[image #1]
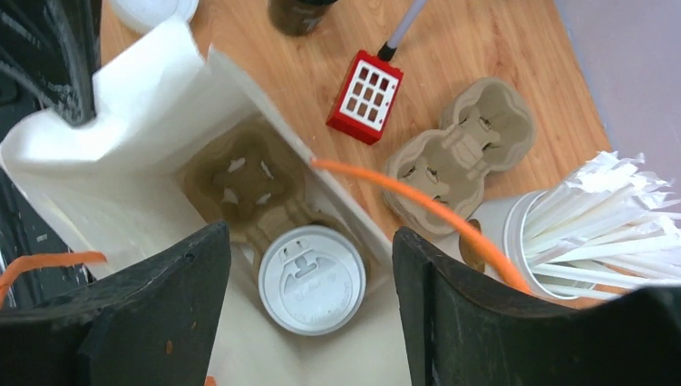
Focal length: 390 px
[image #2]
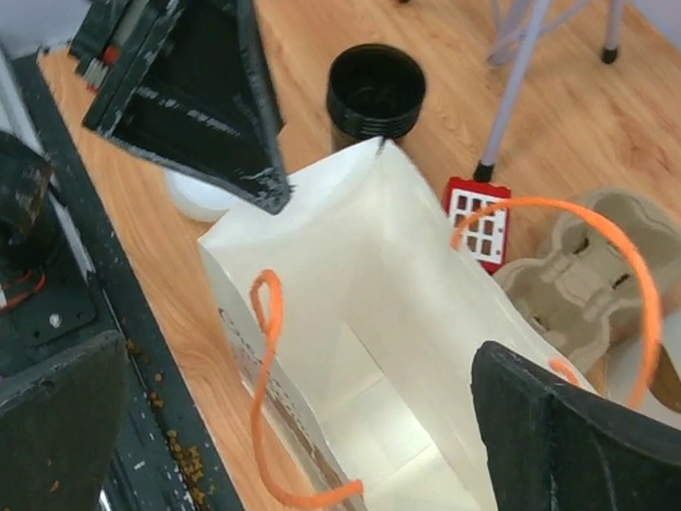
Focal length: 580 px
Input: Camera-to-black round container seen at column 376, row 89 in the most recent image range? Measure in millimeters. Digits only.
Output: 572
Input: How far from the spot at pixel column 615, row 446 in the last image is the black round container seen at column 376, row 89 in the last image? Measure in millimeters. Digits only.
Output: 529
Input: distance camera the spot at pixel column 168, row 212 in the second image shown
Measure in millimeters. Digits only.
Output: 582
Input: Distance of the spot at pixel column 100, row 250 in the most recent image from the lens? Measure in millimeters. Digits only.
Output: 569
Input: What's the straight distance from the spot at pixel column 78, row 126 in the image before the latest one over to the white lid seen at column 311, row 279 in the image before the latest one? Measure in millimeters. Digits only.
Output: 195
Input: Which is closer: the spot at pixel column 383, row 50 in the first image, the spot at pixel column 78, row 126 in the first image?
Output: spot at pixel column 78, row 126 in the first image
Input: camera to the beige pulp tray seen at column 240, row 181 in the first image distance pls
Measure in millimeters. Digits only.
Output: 396
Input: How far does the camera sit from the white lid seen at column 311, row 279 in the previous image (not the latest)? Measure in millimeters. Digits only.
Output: 310
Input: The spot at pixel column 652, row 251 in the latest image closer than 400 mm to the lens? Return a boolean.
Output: False
